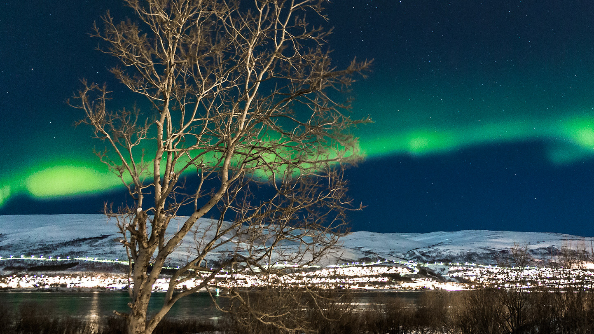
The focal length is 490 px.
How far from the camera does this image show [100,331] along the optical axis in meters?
43.9

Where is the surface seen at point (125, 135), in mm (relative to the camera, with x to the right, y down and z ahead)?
(-3946, -728, 12064)

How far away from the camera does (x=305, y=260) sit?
15655 millimetres

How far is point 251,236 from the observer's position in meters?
11.4

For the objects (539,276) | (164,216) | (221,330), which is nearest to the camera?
(164,216)

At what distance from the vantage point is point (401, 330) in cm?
5251

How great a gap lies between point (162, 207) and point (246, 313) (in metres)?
7.98

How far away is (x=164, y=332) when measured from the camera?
46749 mm

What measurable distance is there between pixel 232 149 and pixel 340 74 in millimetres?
2942

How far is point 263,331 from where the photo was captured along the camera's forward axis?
17.2m

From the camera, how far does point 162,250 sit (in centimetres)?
1102

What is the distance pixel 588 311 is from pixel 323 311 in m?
8.40

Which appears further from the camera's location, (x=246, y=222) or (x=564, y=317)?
(x=564, y=317)

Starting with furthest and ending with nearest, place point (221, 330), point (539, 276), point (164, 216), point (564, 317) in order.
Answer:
point (221, 330) → point (539, 276) → point (564, 317) → point (164, 216)

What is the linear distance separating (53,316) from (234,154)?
197 feet

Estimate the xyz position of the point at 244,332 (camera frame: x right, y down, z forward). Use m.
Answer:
(-1.86, 6.10, 18.41)

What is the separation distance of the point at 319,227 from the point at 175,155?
373cm

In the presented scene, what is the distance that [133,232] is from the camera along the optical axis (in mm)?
10576

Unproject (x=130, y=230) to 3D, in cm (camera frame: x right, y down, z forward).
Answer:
(-336, 131, 1058)

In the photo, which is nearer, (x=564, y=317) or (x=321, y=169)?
(x=321, y=169)

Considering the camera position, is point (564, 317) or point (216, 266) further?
point (564, 317)

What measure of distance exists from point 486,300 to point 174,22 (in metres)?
16.6

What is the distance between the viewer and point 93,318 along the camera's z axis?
6885 cm
